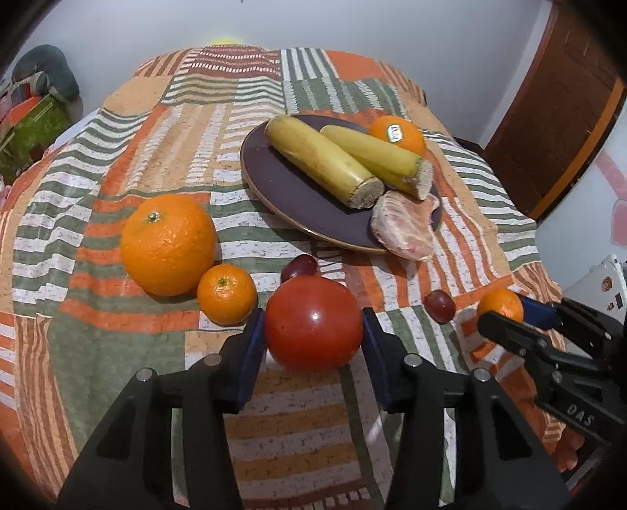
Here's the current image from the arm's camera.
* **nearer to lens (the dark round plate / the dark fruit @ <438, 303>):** dark fruit
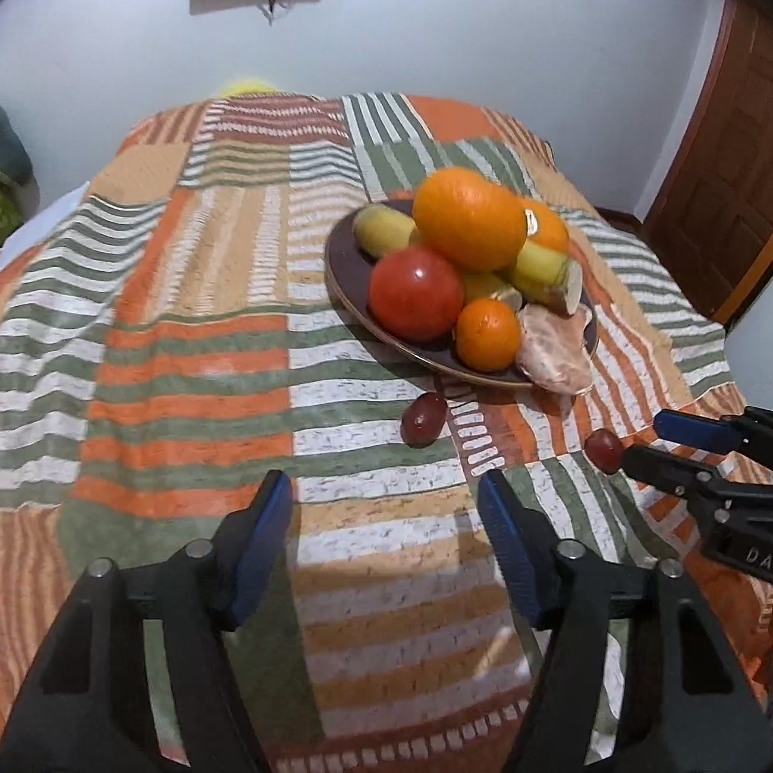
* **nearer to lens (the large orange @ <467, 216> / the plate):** large orange
